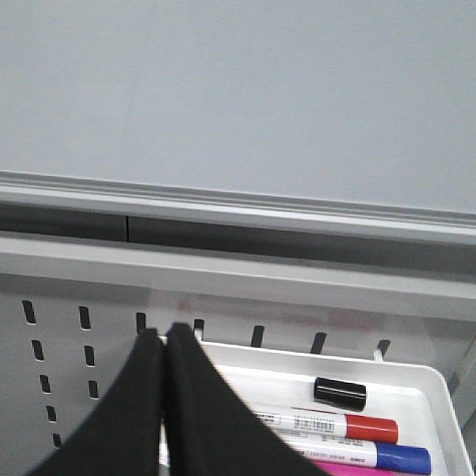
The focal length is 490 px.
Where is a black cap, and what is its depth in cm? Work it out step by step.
Pixel: (342, 392)
Endpoints: (337, 407), (342, 381)
Size in the image = √((342 − 337)² + (407 − 381)²) = 26 px
Real size ≈ 1.7 cm
Depth = focal length × real size / size in the image = 490 × 1.7 / 26 = 32.0 cm
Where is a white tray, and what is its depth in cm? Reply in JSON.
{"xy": [403, 376], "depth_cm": 34.6}
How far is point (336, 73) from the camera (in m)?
0.224
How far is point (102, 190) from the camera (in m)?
0.281
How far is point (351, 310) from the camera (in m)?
0.325
